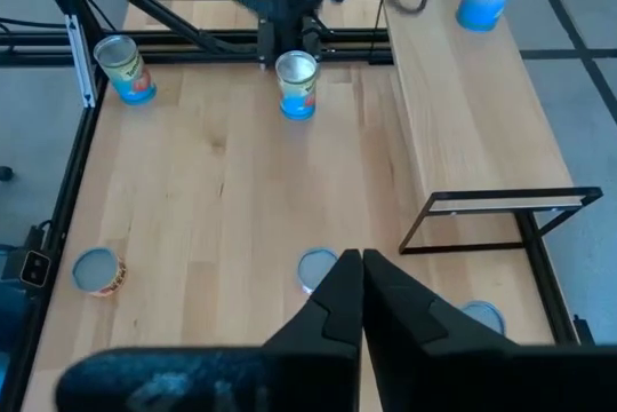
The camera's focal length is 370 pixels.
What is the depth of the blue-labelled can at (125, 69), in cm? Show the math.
Actual size ≈ 6.4 cm
Edges: (110, 79), (142, 59)
Size in pixels = sqrt((142 - 110)^2 + (79 - 59)^2) = 38 px
Depth = focal length * actual size / size in pixels = 370 * 6.4 / 38 = 62.3 cm
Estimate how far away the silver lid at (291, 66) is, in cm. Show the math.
Actual size ≈ 6.8 cm
Edges: (275, 66), (317, 66)
Size in pixels = 317 - 275 = 42 px
Depth = focal length * actual size / size in pixels = 370 * 6.8 / 42 = 59.9 cm
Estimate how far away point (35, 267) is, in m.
0.51
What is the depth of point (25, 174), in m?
1.51
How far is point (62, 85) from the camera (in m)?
1.73
